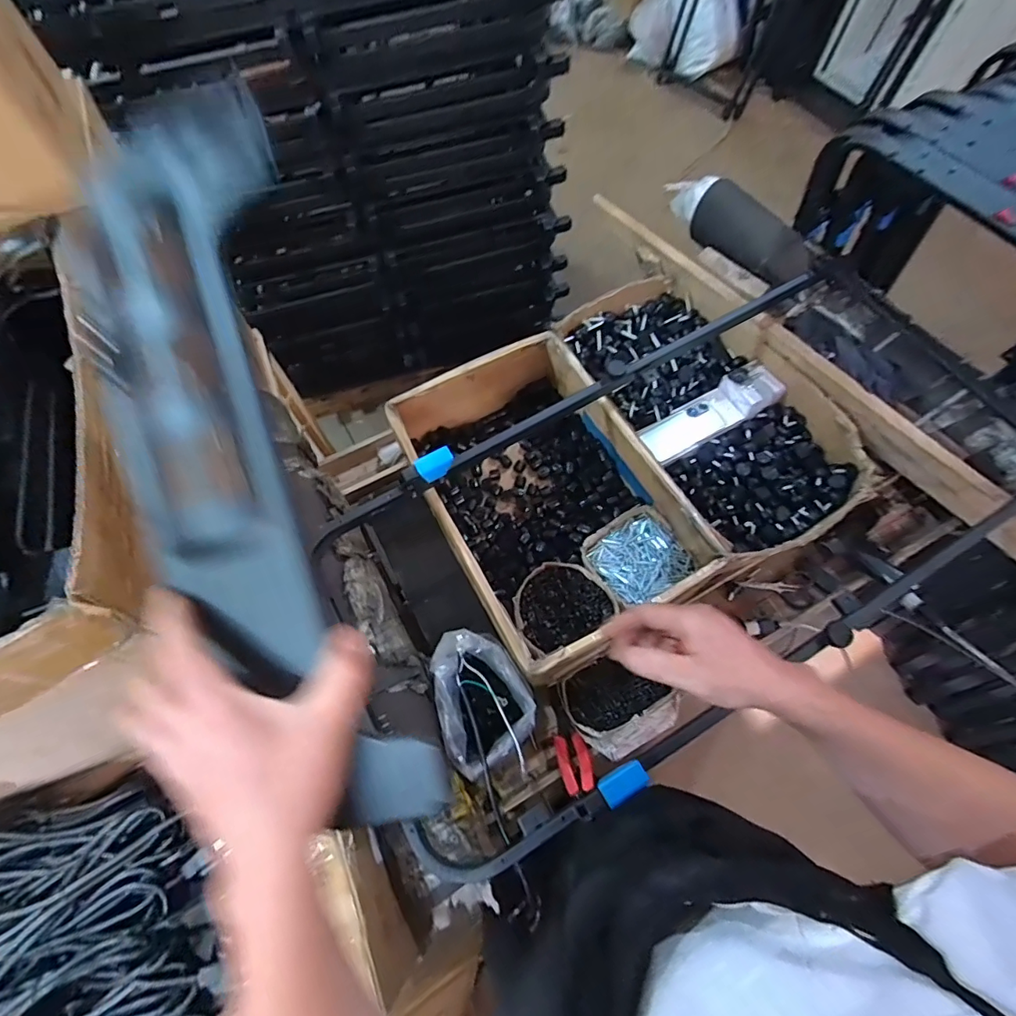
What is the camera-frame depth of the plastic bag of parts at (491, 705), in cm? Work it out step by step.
Edges: (446, 632), (478, 779)
Actual size across the view ≈ 21.8 cm
Apparent size = √((478 - 446)² + (779 - 632)²) = 150 px
Focal length ≈ 500 px
Distance from the camera = focal length × actual size / apparent size = 500 × 21.8 / 150 = 72.7 cm
